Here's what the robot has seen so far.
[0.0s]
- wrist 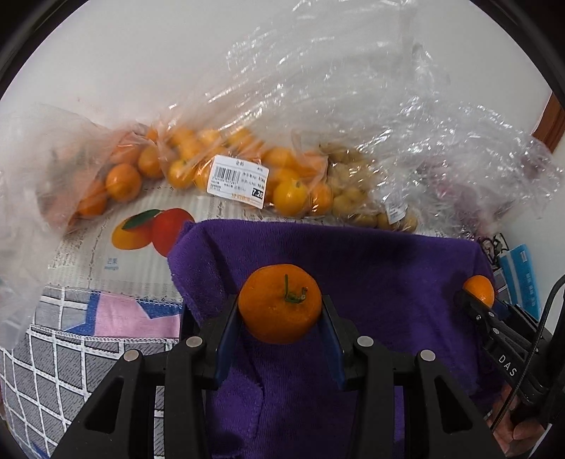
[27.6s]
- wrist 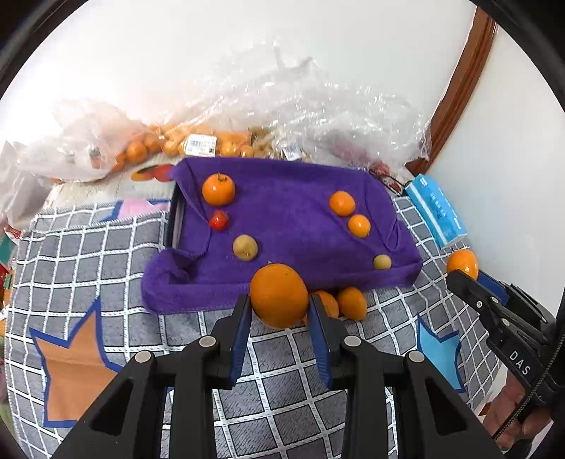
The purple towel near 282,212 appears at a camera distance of thirty centimetres.
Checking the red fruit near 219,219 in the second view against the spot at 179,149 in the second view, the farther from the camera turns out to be the spot at 179,149 in the second view.
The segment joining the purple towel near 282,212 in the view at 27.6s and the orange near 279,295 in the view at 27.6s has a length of twenty-one centimetres.
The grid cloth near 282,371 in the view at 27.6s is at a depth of eighteen centimetres.
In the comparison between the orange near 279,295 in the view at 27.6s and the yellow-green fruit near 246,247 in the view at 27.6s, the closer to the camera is the orange.
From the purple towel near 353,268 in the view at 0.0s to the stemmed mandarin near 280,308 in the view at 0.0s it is ten centimetres.
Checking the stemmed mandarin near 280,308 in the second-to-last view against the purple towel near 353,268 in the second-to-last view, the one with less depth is the stemmed mandarin.
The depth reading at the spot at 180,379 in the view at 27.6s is six centimetres.
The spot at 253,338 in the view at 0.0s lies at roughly fourteen centimetres from the camera.
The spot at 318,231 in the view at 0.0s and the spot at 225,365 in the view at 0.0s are eleven centimetres apart.
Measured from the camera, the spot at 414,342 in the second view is twenty-three centimetres away.
